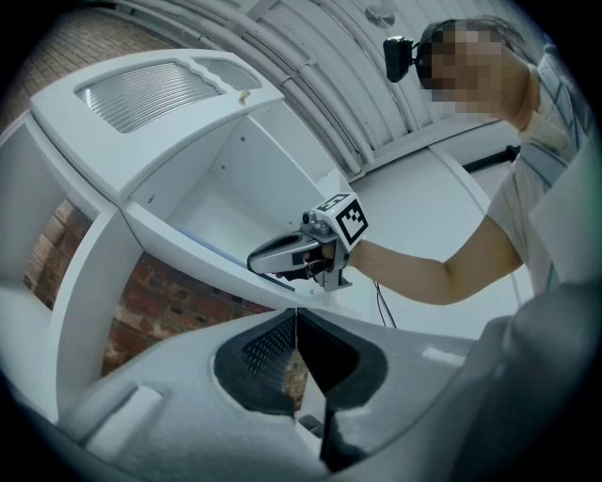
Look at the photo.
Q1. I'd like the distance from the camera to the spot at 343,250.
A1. 203 millimeters

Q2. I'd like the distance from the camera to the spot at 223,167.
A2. 395 millimeters

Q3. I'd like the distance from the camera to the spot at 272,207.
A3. 516 millimeters

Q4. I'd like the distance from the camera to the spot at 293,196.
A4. 455 millimeters

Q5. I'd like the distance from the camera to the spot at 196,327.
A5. 322 millimeters

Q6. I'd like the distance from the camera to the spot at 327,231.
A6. 209 millimeters

